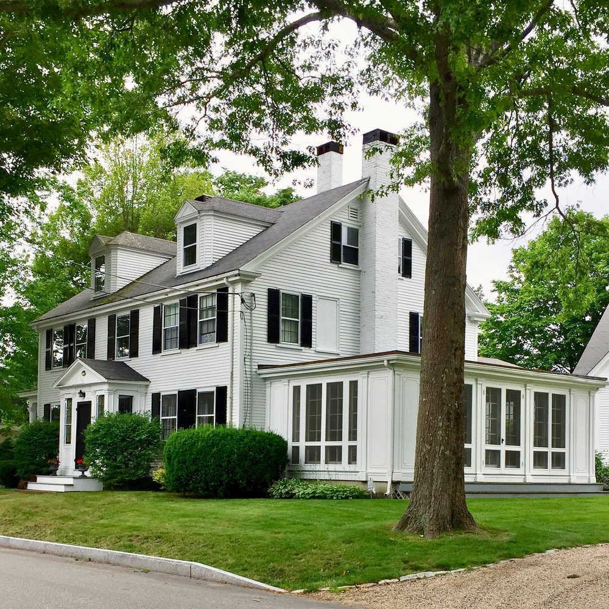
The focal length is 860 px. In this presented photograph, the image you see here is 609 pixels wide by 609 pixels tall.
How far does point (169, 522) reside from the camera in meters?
14.7

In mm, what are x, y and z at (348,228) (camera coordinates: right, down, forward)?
(1348, -2347, 26641)

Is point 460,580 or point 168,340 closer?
point 460,580

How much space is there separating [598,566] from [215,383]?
14.5 m

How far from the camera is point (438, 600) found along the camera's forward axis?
30.8 ft

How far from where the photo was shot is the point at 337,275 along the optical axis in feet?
85.8

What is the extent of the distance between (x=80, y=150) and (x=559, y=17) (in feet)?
39.1

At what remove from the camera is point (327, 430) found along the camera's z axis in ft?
70.6

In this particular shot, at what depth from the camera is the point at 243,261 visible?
942 inches

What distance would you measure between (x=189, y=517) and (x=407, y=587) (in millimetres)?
6173

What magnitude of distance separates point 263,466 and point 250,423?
2.47 meters

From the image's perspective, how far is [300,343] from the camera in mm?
24766

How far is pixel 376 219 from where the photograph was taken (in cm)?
2655

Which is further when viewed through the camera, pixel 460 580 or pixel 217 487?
pixel 217 487

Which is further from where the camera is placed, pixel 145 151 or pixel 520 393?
pixel 145 151

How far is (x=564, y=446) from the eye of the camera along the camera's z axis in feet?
77.2

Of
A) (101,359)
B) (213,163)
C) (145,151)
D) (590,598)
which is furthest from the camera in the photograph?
(145,151)

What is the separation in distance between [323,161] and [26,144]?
42.4 feet

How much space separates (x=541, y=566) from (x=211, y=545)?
4.64 m

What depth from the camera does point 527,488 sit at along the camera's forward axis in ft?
72.6

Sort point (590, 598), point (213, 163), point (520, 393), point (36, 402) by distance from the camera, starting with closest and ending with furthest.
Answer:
point (590, 598) → point (213, 163) → point (520, 393) → point (36, 402)

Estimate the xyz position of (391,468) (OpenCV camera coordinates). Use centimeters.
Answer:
(198, 374, 1961)

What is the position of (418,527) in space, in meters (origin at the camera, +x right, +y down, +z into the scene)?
(1.67, 3.26, 12.59)
